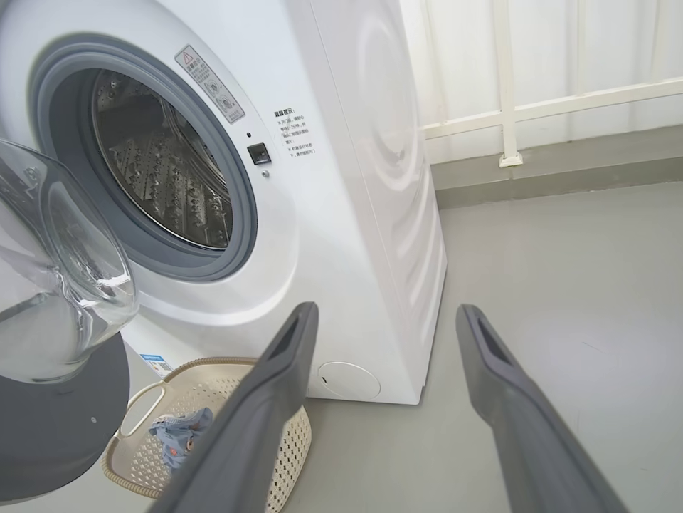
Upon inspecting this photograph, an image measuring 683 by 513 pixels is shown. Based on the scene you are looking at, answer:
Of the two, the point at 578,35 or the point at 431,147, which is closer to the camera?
the point at 578,35

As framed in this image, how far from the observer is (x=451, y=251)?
0.89 meters

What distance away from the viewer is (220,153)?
40.0 centimetres

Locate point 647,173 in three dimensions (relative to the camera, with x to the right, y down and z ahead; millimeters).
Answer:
(787, -214, 824)

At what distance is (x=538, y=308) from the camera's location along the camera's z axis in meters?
0.64

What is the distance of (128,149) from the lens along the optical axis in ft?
2.03

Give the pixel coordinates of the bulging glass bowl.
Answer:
(13, 257)

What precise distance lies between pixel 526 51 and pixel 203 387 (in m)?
1.11

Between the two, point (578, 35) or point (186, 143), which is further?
point (578, 35)

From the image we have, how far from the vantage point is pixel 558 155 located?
98.9 centimetres

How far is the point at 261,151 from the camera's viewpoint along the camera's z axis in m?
0.39

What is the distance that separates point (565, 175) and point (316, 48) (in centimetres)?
86.0

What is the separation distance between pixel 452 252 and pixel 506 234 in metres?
0.15

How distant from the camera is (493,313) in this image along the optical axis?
0.67 meters

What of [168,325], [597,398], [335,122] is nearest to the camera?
[335,122]

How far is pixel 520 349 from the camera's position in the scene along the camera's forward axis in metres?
0.58

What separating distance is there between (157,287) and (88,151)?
0.22 m

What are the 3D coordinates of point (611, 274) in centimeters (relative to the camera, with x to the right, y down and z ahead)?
(53.0, 3.6, 64.1)

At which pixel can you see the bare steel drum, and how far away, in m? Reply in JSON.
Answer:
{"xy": [162, 178], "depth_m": 0.655}
